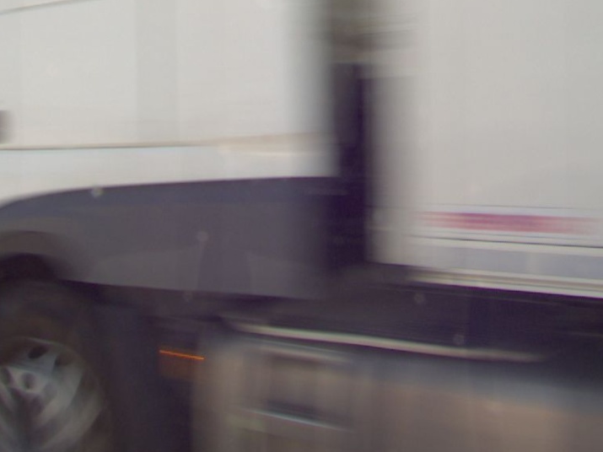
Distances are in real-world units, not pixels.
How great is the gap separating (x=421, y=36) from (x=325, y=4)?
1.06 feet

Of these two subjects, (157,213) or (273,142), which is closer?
(273,142)

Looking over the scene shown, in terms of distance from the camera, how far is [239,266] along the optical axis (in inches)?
98.3

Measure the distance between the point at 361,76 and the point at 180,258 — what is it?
79 centimetres

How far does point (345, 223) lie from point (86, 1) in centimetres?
128

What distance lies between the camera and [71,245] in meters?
2.95

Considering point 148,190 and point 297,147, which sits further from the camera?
point 148,190

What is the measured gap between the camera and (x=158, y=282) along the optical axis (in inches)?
106

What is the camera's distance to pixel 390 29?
2.19 metres

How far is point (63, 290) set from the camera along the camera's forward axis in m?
2.96

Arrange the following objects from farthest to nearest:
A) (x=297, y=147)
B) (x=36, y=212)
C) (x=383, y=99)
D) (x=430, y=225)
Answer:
1. (x=36, y=212)
2. (x=297, y=147)
3. (x=383, y=99)
4. (x=430, y=225)

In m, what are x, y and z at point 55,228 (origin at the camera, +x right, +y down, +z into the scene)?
(-0.86, 0.01, 2.99)

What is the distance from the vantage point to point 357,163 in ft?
7.42

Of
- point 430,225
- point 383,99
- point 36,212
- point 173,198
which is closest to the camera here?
point 430,225

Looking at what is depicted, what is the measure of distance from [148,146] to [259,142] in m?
0.45

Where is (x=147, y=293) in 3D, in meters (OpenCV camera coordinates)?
(-0.53, 0.22, 2.92)

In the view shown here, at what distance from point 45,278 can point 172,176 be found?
71 centimetres

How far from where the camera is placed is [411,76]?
217 centimetres

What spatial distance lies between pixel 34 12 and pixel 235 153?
107cm

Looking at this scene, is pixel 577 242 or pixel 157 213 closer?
pixel 577 242

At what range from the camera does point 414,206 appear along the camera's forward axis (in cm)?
212

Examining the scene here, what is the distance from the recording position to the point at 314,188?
2337mm

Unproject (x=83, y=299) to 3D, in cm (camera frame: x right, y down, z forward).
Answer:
(-74, 24, 291)
